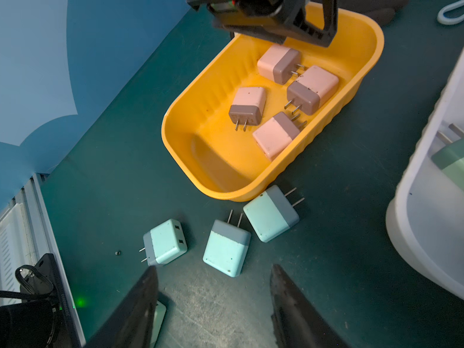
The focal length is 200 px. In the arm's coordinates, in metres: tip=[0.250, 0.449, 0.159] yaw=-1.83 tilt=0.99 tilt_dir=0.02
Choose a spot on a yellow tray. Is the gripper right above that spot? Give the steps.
Yellow tray: at (220, 156)
Where the gripper would land: (264, 281)
Offset right in the image ~ -0.046 m
Offset up in the image ~ 0.148 m
Image right, in the arm's axes = (cos(yaw), sin(yaw)) = (cos(-1.83), sin(-1.83)) = (-0.256, -0.967)
Image up, in the arm's axes = (-sin(yaw), cos(yaw)) = (0.967, -0.256)
Move = offset right * image right + offset up * image up = -0.046 * (-0.256, -0.967) + 0.148 * (0.967, -0.256) = (0.155, 0.007) m
New position = tip + move = (0.250, 0.449) + (0.155, 0.007) = (0.405, 0.456) m
Length of the move = sqrt(0.155**2 + 0.007**2) = 0.155 m
Lined up (within 0.02 m)? 0.155 >= 0.02, so no
